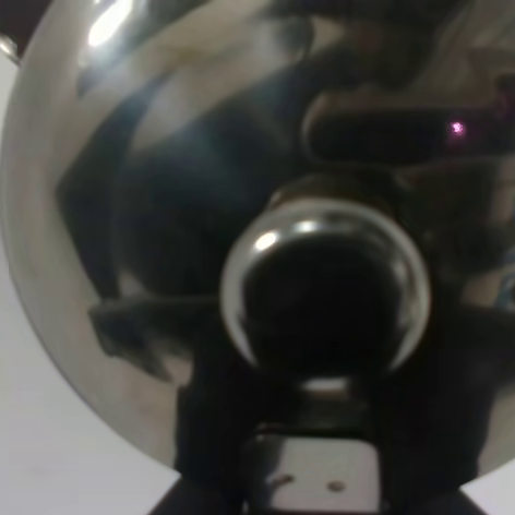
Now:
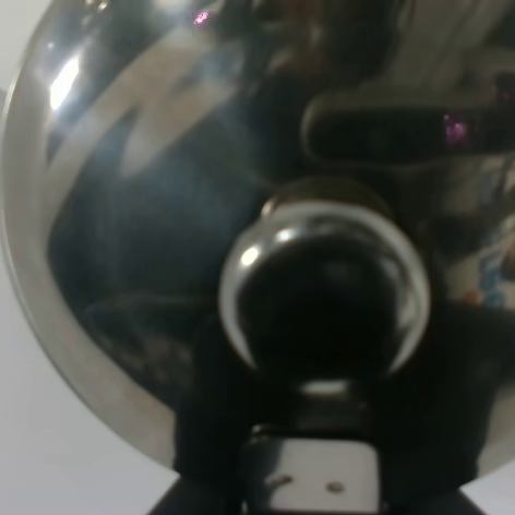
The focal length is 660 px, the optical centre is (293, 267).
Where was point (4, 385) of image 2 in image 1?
out of view
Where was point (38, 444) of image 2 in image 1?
out of view
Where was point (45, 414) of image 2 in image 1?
out of view
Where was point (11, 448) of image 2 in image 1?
out of view
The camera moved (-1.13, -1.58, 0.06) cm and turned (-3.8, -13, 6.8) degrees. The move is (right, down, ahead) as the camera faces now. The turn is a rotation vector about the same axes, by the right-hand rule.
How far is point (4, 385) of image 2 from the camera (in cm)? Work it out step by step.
Same point in image 1: out of view, so can't triangulate
Depth by eye ≈ 40.8 cm
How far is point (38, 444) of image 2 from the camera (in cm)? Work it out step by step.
Same point in image 1: out of view, so can't triangulate
Depth by eye ≈ 40.5 cm
